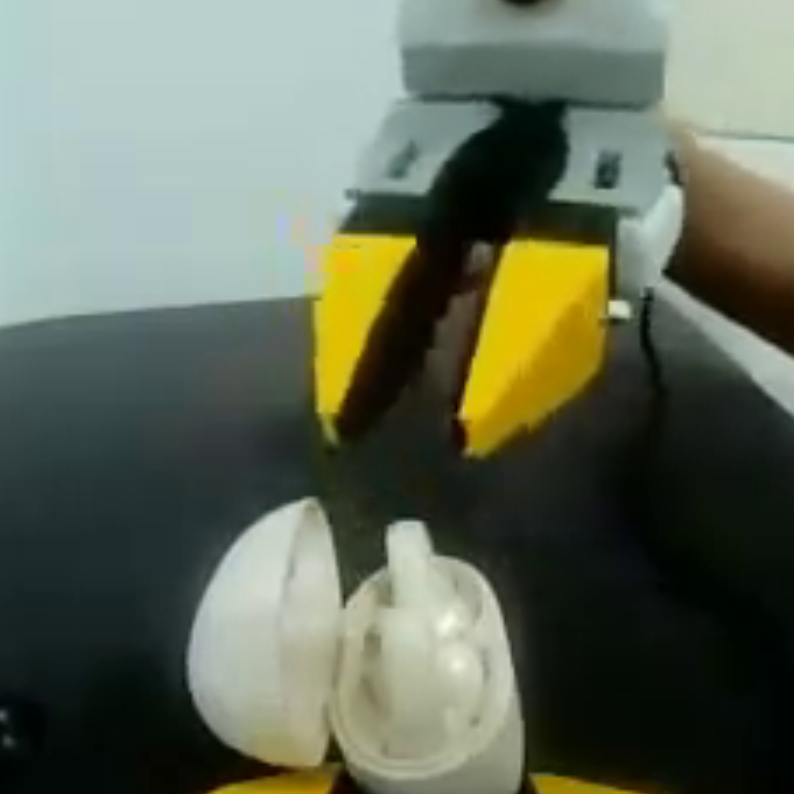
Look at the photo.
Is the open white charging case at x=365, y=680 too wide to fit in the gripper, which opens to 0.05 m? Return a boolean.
false
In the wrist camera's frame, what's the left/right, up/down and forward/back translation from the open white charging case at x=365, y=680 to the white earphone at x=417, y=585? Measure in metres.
0.007 m right, then 0.013 m up, then 0.004 m forward
